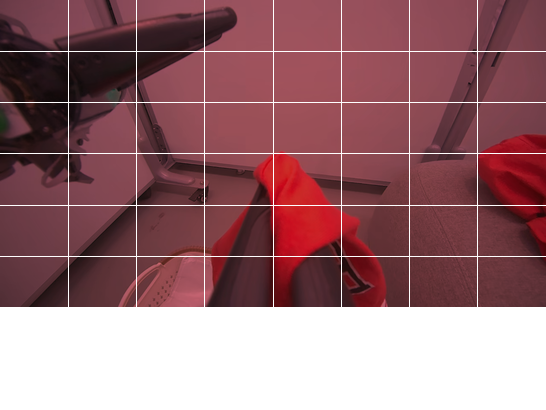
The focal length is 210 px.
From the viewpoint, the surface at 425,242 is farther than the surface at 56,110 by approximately 189 mm.
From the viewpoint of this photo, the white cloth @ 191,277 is 461 mm away.
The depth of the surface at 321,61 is 566 mm.
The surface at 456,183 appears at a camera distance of 319 mm.
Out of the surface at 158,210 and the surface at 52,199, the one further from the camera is the surface at 158,210.
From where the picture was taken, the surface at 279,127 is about 704 mm away.
